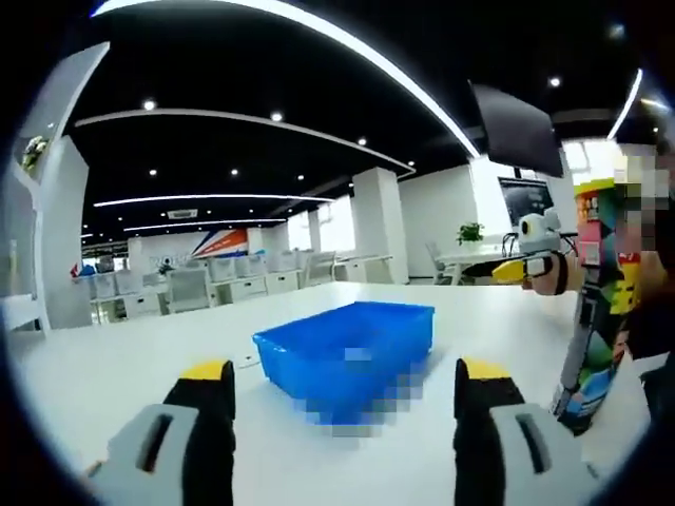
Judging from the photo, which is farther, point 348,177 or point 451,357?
point 348,177

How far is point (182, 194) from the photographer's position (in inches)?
153.63

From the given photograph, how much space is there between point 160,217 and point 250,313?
6630 mm

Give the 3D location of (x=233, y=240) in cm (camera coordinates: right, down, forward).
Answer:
(-349.4, -49.8, 635.2)

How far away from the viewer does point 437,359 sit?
0.941ft

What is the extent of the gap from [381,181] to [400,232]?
1.17 meters

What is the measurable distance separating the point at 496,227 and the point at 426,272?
195.8cm

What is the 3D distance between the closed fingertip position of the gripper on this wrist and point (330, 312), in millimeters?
255

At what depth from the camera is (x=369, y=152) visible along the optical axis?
3.78 meters

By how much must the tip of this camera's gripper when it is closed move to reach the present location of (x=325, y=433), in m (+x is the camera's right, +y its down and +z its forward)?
(-0.017, 0.126, 0.044)

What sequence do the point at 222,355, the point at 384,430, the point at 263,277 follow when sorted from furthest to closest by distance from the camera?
the point at 263,277
the point at 222,355
the point at 384,430

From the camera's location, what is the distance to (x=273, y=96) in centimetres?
211.7

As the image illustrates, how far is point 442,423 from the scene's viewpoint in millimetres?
157

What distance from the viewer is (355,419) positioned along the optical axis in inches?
7.46

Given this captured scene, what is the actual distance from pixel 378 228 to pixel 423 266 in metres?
1.52

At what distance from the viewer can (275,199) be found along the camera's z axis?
18.968ft

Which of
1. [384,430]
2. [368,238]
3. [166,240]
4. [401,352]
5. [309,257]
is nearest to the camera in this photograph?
[384,430]

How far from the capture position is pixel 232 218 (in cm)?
591.6

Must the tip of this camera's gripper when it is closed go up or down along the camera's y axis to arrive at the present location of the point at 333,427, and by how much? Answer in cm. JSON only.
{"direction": "down", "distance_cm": 12.5}

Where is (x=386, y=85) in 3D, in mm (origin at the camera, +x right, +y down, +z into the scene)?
(527, -2149, 2143)

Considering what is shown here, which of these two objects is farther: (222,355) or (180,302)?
(180,302)

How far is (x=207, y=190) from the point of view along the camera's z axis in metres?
4.32

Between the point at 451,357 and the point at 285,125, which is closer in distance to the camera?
the point at 451,357

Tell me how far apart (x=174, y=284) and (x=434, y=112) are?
139.08 inches

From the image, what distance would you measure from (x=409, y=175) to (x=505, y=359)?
556.4 cm

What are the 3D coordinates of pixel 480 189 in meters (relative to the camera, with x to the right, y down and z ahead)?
(2.855, -1.420, 3.876)

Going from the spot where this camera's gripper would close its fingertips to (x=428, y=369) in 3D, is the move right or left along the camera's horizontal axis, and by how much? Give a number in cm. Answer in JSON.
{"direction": "right", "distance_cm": 12.1}
